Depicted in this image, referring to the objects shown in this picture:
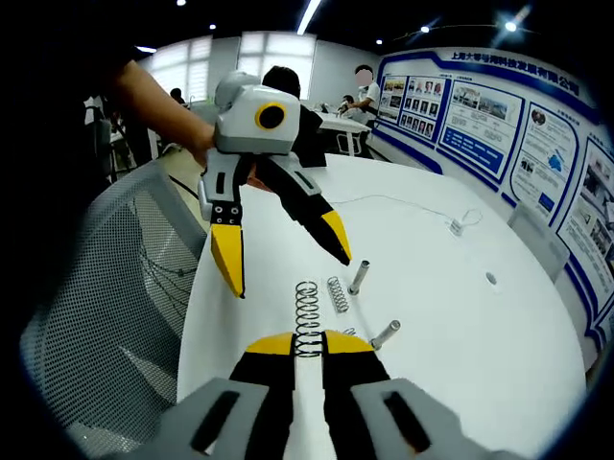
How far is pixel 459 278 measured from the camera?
318 mm

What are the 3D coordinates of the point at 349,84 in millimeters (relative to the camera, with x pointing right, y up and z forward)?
(873, 3418, 3520)

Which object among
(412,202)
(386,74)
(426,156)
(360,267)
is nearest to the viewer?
(360,267)

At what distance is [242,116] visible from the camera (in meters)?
0.138

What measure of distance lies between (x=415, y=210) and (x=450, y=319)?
0.342 meters

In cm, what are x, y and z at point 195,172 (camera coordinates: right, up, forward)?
(-156.9, 87.8, 233.5)

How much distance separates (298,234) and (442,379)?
32.9cm

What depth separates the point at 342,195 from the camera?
1.643ft

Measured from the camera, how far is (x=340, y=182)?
56.5 cm

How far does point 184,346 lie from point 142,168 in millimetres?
246

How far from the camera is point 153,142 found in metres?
2.496

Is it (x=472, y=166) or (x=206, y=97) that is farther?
(x=206, y=97)

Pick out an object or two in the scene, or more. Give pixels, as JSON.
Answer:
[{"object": "spring", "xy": [307, 311]}]

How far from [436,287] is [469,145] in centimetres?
248.8

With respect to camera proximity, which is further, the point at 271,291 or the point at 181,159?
the point at 181,159

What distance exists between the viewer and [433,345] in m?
0.211

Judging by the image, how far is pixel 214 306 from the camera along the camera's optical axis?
0.744 ft

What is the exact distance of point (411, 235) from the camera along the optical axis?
1.334 feet
